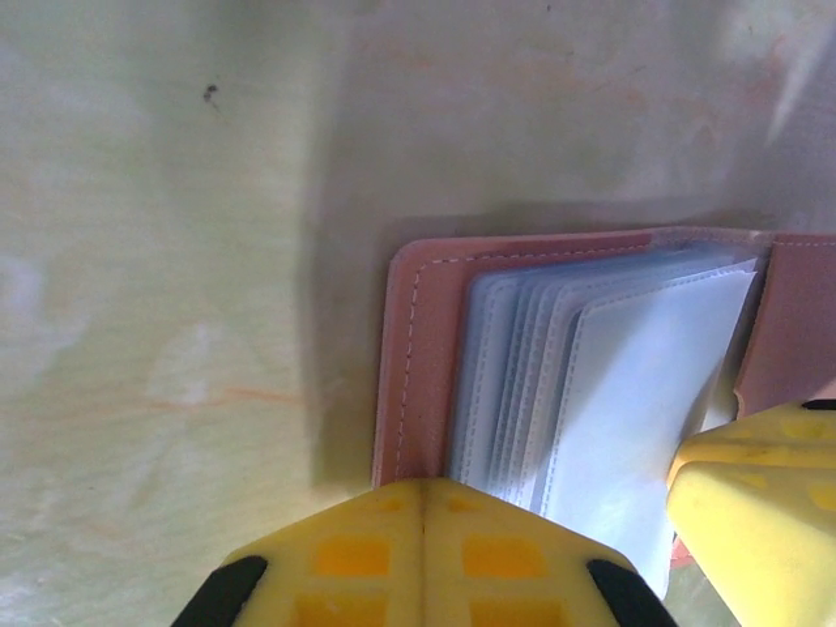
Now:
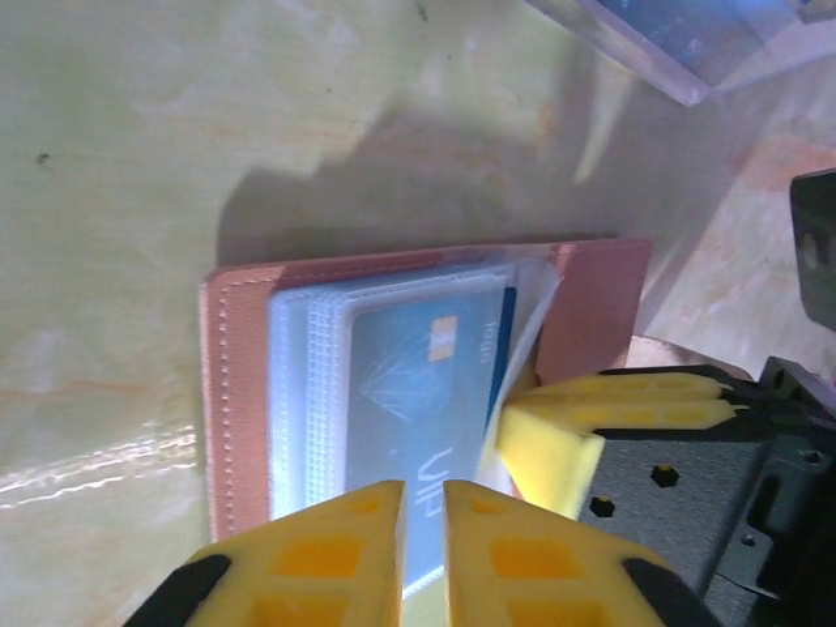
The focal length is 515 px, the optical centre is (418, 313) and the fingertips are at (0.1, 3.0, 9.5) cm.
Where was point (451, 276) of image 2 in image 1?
[680, 267]
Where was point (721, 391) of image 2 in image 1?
out of view
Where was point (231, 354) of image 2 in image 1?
[418, 350]
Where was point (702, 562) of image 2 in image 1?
out of view
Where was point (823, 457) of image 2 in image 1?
out of view
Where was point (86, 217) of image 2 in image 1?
[255, 174]
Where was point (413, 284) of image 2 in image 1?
[643, 276]
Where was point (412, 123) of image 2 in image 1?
[631, 59]
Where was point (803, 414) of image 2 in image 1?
out of view
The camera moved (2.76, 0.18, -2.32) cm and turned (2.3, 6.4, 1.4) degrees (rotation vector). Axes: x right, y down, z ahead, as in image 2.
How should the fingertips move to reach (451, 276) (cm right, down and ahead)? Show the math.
Match in image 1: (680, 267)
Lens distortion: small
With the camera's turn undone = (680, 267) rotated by (-2.3, -6.4, -1.4) degrees = (610, 284)
Shift in x = 610 - 451 = 159 px
Pixels from centre = 610 - 418 = 192 px
Depth = (focal length × move right - pixels from centre × move ahead) / shift = (515 × 2.76 - 192 × (-2.32)) / 159 = (1421.4 - (-445.44)) / 159 = 1866.84 / 159 = 11.7 cm
Right of the camera = (x - centre x) × depth / focal length = (451 - 418) × 11.7 / 515 = 0.7 cm
Down from the camera = (y - centre y) × depth / focal length = (276 - 313) × 11.7 / 515 = -0.8 cm
Offset = (right, down, depth) - fingertips = (0.7, -0.8, 11.7) - (0.1, 3.0, 9.5) = (0.6, -3.8, 2.2) cm
Between the fingers? no
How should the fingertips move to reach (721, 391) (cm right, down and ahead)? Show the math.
Match in image 1: out of view, so can't triangulate
Depth ≈ 14.6 cm
Right of the camera = (x - centre x) × depth / focal length = (721 - 418) × 14.6 / 515 = 8.6 cm
Down from the camera = (y - centre y) × depth / focal length = (391 - 313) × 14.6 / 515 = 2.2 cm
Offset = (right, down, depth) - fingertips = (8.6, 2.2, 14.6) - (0.1, 3.0, 9.5) = (8.5, -0.8, 5.1) cm
Between the fingers? no
